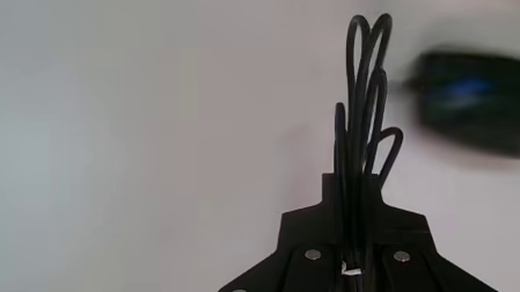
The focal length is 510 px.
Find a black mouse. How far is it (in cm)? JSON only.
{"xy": [490, 107], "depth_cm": 27.8}
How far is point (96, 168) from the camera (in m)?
0.225
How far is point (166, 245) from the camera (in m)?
0.229
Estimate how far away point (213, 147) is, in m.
0.243
